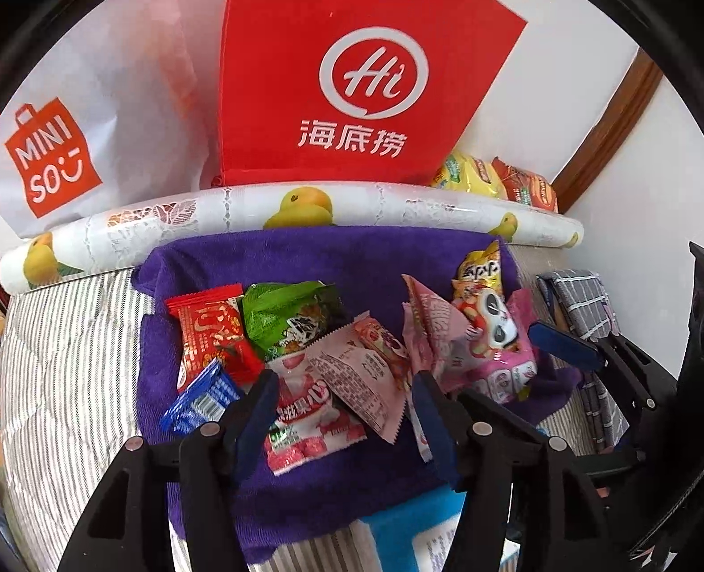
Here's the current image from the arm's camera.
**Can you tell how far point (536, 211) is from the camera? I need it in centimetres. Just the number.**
32.4

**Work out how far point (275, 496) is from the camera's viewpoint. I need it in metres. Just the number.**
0.128

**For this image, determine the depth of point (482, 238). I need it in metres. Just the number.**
0.287

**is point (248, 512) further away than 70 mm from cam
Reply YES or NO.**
YES

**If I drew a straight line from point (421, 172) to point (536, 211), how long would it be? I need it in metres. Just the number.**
0.203

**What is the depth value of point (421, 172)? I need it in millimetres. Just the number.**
269

